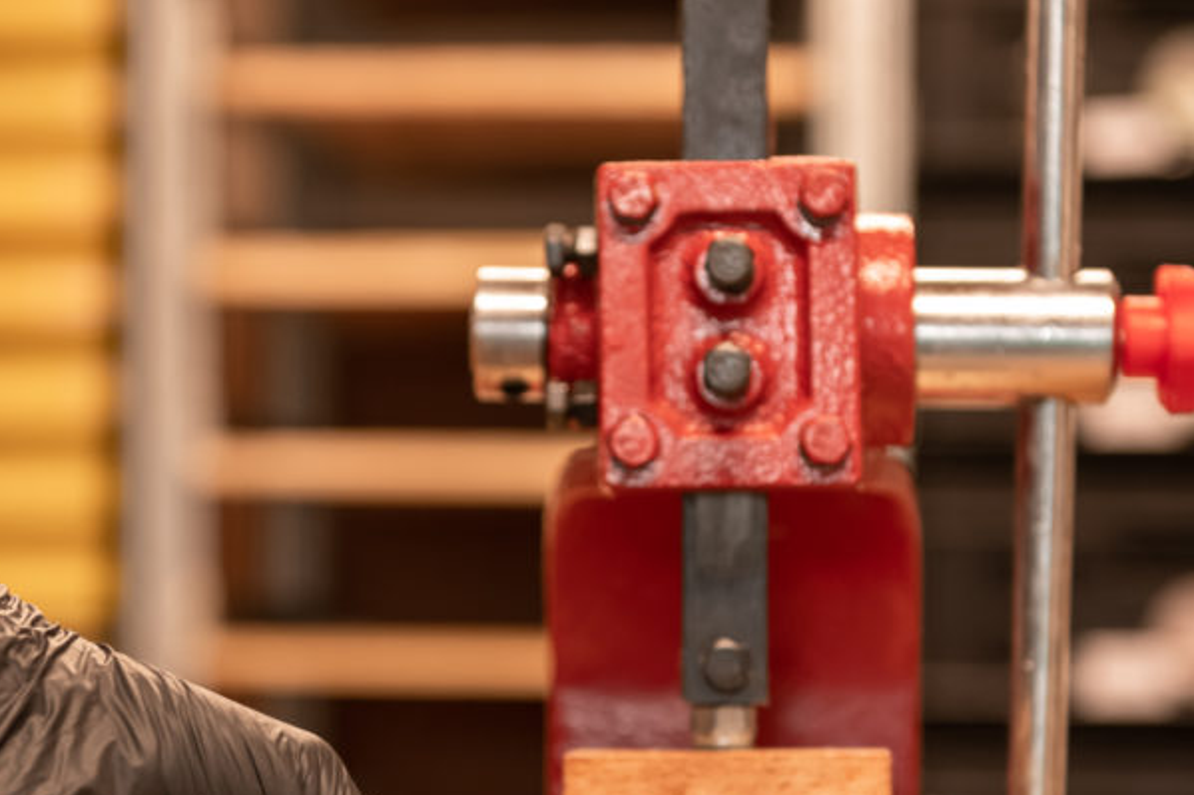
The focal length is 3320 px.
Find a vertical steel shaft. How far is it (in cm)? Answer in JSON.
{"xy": [1049, 254], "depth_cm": 72.0}
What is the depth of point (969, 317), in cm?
70.8
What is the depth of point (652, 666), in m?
0.74
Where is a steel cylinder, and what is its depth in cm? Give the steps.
Pixel: (1013, 337)
Edges: (915, 339), (1115, 335)
Span in the image = sqrt((1115 - 915)^2 + (339 - 335)^2) = 200 px
Real span ≈ 4.3 cm
Distance = focal length * real span / span in the image = 3320 * 4.3 / 200 = 71.4 cm
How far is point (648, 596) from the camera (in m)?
0.74
